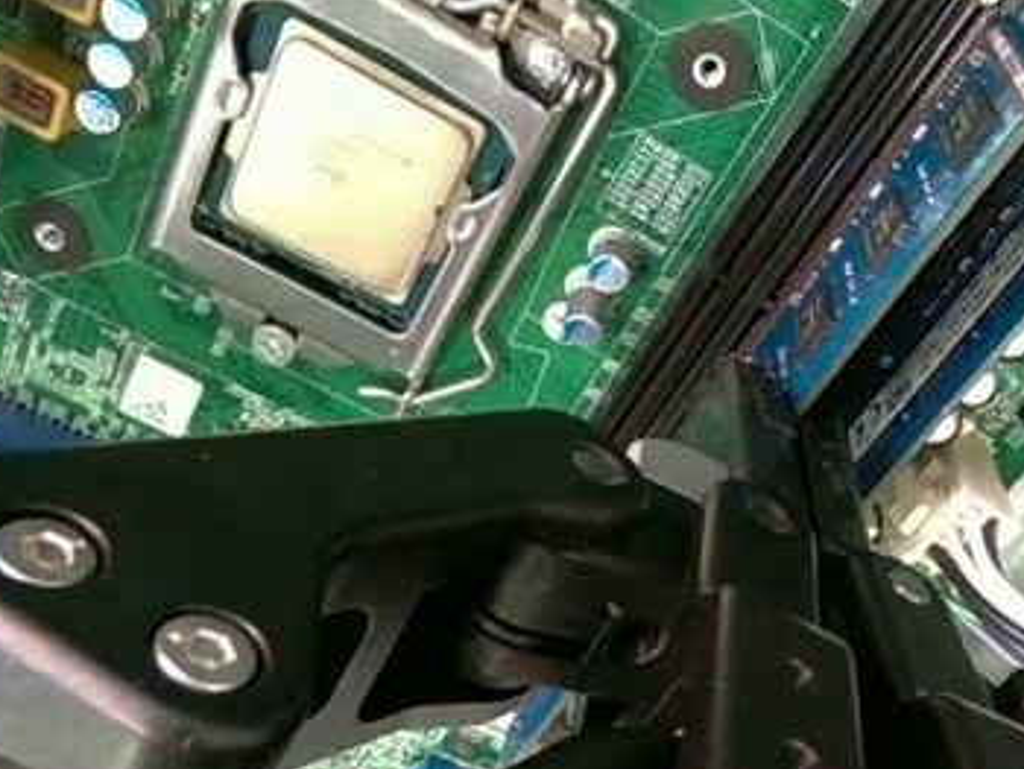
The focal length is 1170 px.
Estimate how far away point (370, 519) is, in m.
0.10
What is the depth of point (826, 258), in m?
0.17
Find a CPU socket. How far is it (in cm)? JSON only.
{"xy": [402, 106], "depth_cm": 15.9}
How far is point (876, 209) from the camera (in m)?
0.16
